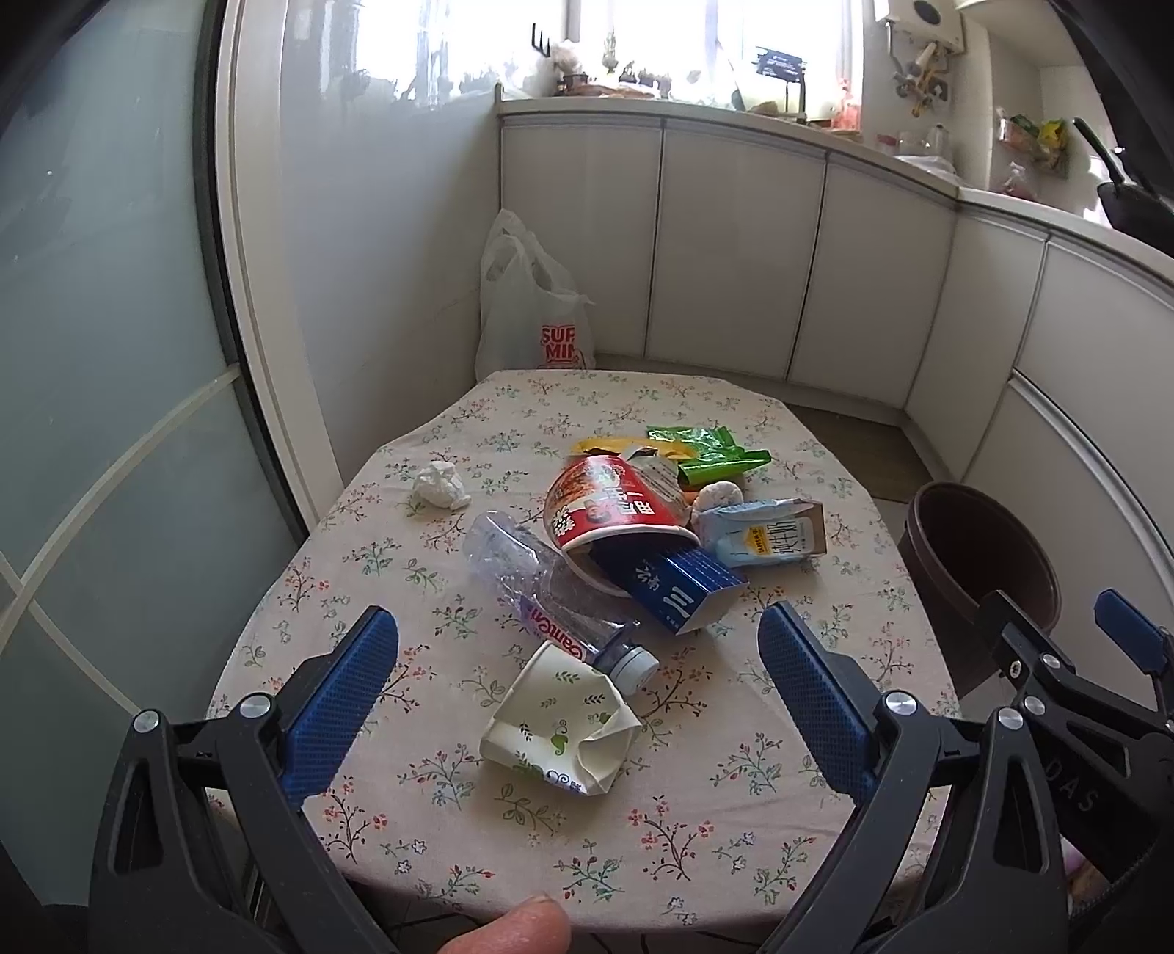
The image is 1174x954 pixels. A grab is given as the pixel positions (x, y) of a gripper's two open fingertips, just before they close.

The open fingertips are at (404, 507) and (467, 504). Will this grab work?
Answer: No

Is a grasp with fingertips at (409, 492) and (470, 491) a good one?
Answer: Yes

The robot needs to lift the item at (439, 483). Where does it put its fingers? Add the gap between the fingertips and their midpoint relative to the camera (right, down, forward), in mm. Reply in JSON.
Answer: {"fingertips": [[406, 498], [473, 484]], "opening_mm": 70, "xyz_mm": [-141, 6, 446]}

